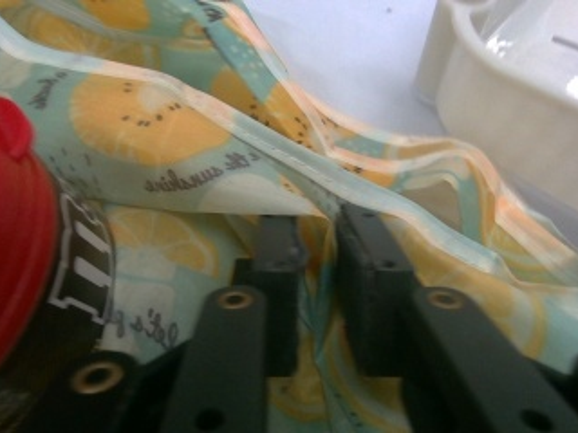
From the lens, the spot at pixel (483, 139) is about eleven centimetres away.
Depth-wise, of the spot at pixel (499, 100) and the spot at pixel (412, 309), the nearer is the spot at pixel (412, 309).
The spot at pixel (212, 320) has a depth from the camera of six centimetres.
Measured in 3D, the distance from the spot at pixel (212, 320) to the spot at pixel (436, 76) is eleven centimetres.
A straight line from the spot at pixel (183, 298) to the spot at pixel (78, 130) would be four centimetres long.
